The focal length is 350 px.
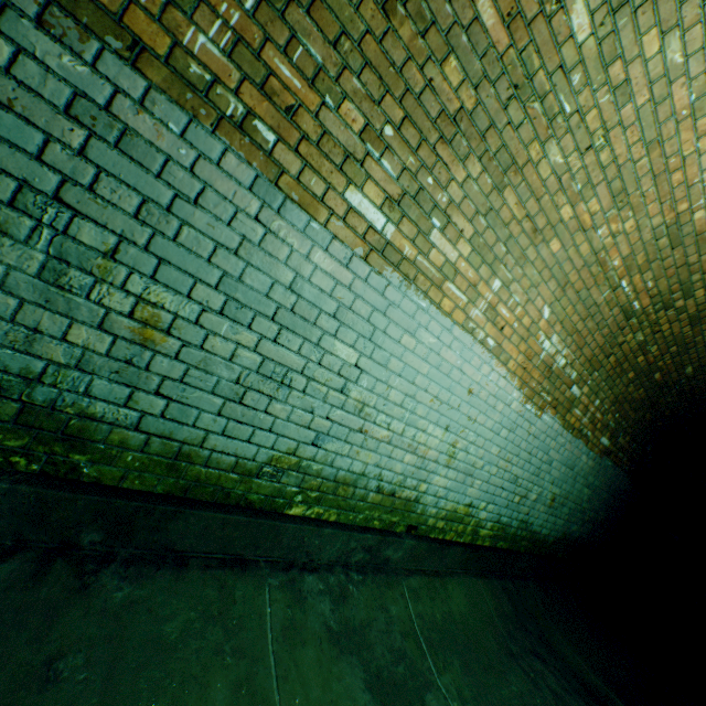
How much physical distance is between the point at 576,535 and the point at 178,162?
6815 mm

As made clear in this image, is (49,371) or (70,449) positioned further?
(70,449)

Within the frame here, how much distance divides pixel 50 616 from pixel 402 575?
2227mm

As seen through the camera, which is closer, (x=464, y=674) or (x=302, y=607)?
(x=302, y=607)

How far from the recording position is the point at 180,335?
161 centimetres

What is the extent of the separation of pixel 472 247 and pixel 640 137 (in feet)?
4.43

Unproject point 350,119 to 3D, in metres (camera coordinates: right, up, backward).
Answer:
(-0.01, 1.14, -1.73)

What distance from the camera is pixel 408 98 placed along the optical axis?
183 cm

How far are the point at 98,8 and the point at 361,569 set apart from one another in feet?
10.3

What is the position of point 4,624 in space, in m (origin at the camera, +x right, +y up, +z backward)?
(-1.18, -0.92, -1.20)

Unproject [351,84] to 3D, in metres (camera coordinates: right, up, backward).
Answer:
(-0.01, 1.27, -1.67)

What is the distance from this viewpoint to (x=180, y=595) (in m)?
1.61

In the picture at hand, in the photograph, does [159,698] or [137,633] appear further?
[137,633]

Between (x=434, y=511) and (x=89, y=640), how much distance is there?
2498 millimetres

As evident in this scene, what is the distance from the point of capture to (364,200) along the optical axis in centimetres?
191

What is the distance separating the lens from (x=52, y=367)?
138cm

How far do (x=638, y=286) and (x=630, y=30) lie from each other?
89.2 inches

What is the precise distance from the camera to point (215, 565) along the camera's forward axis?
1821 mm

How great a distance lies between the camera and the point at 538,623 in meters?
3.74

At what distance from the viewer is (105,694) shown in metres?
1.25

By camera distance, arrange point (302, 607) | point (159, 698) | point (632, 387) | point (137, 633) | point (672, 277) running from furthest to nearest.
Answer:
point (632, 387) → point (672, 277) → point (302, 607) → point (137, 633) → point (159, 698)

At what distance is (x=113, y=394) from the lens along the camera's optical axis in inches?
59.9

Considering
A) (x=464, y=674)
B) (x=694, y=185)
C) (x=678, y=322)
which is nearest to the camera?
(x=464, y=674)
